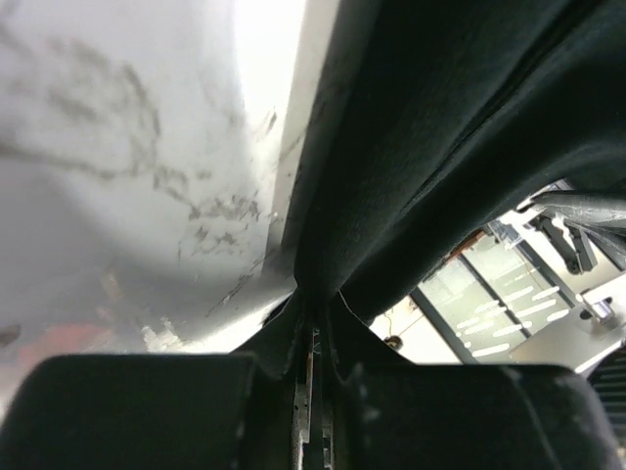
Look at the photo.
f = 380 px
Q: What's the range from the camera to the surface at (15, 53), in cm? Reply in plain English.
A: The camera sees the surface at (15, 53) at a depth of 2.3 cm.
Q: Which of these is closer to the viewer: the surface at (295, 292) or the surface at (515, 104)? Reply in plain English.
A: Looking at the surface at (295, 292) and the surface at (515, 104), the camera sits closer to the surface at (515, 104).
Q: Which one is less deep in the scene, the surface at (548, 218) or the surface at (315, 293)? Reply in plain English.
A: Out of the surface at (548, 218) and the surface at (315, 293), closest to the camera is the surface at (315, 293).
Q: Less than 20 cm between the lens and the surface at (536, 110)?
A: yes
